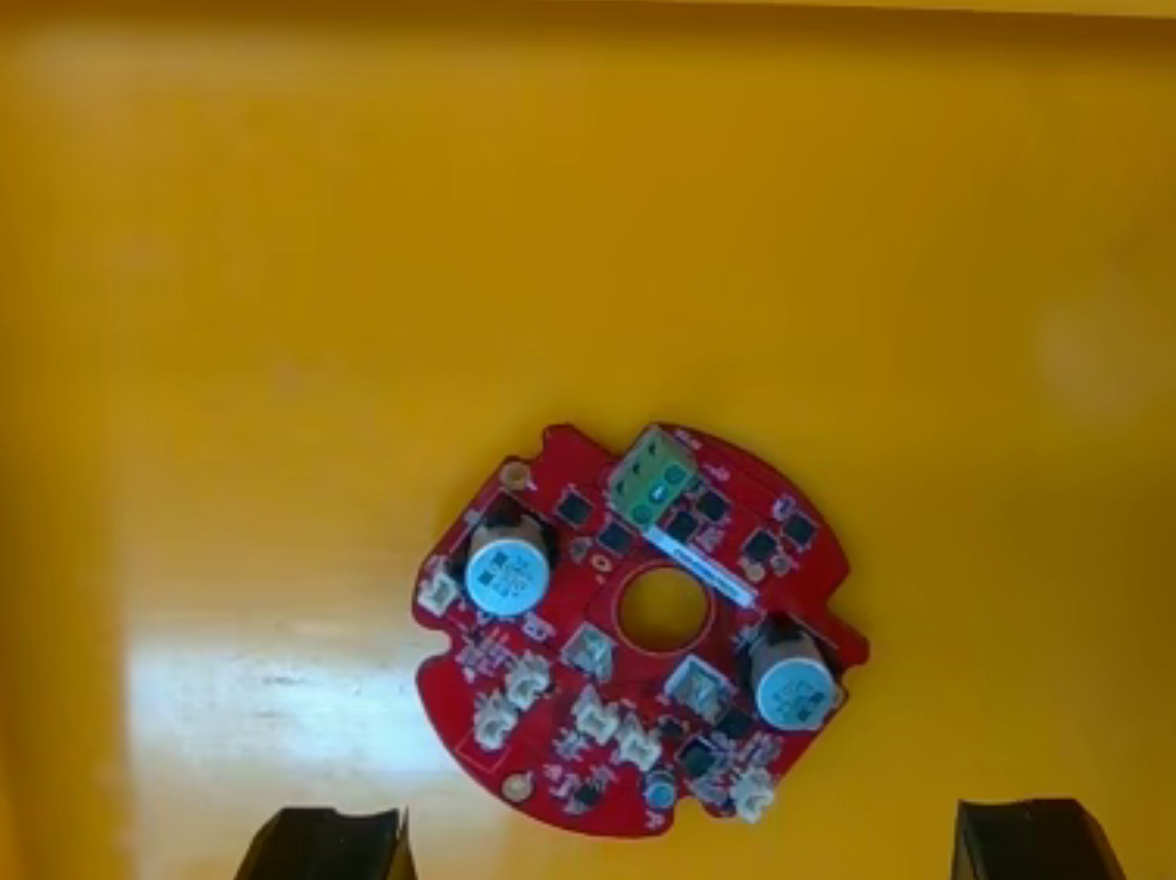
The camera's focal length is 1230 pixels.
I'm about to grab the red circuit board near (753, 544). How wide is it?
9.0 centimetres

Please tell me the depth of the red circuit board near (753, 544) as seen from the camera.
25.2 centimetres

